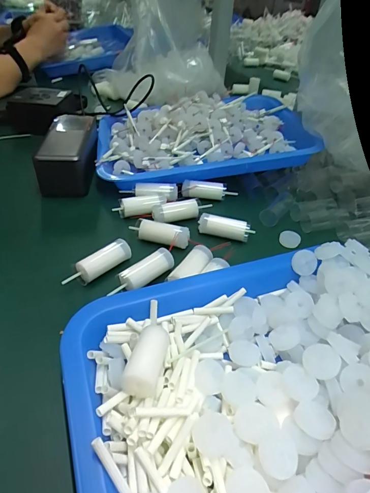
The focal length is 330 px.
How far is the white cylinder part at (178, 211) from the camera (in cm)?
37.0
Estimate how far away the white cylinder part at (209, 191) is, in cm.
40.3
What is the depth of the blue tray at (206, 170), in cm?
46.3
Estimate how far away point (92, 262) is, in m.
0.29
